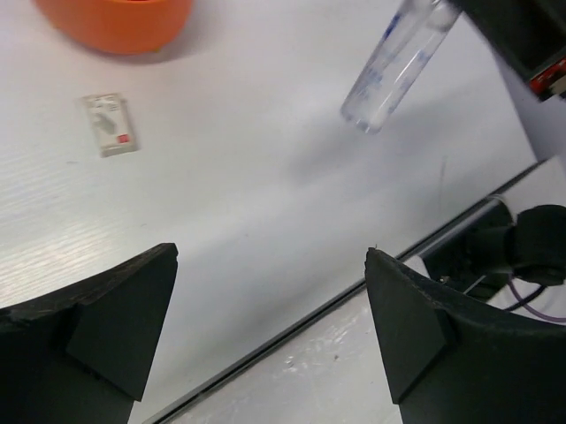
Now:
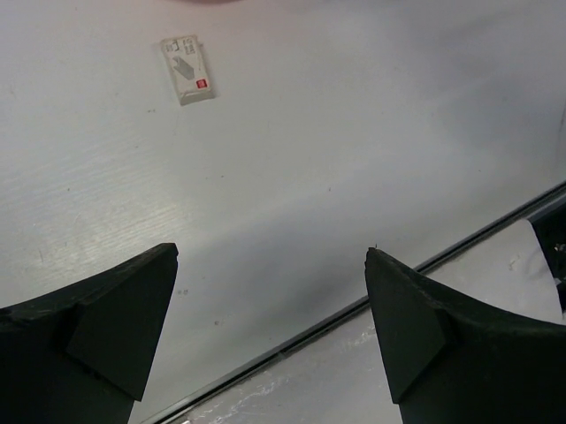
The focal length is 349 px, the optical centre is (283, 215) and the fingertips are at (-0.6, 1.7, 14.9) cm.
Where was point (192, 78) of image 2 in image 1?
[113, 134]
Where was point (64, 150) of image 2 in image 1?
out of view
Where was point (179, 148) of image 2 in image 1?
[100, 198]
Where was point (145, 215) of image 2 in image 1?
[62, 264]
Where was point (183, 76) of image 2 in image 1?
[104, 131]
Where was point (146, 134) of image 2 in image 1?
[65, 185]
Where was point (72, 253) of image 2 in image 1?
out of view
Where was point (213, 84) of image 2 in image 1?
[135, 139]
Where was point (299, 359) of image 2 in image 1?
[218, 399]
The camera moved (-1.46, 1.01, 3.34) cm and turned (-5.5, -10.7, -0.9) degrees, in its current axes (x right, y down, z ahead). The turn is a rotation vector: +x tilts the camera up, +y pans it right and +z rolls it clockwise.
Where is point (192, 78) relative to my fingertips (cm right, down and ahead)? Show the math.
Match in image 1: (113, 134)
Lens distortion: small
Corrected for the turn = (113, 134) rotated by (5.5, 10.7, 0.9) degrees = (186, 103)
Shift in y = 103 - 78 = 25 px
Pixels from centre = 103 - 215 = -112 px
Depth = (focal length * move down - pixels from centre * move ahead) / shift = (349 * 1.01 - (-112) * 3.34) / 25 = (352.49 - (-374.08)) / 25 = 726.57 / 25 = 29.1 cm
Right of the camera = (x - centre x) * depth / focal length = (192 - 283) * 29.1 / 349 = -7.6 cm
Down from the camera = (y - centre y) * depth / focal length = (78 - 215) * 29.1 / 349 = -11.4 cm
Offset = (right, down, depth) - fingertips = (-7.6, -11.4, 29.1) - (-0.6, 1.7, 14.9) = (-7.0, -13.1, 14.2) cm
Would the fingertips close on that exact spot? no
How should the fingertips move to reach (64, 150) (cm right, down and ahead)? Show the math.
Match in image 1: out of view, so can't triangulate
Depth by eye ≈ 28.3 cm
Right of the camera ≈ -18.0 cm
Down from the camera ≈ -5.3 cm
Offset = (right, down, depth) - fingertips = (-18.0, -5.3, 28.3) - (-0.6, 1.7, 14.9) = (-17.4, -7.0, 13.4) cm
Would the fingertips close on that exact spot? no
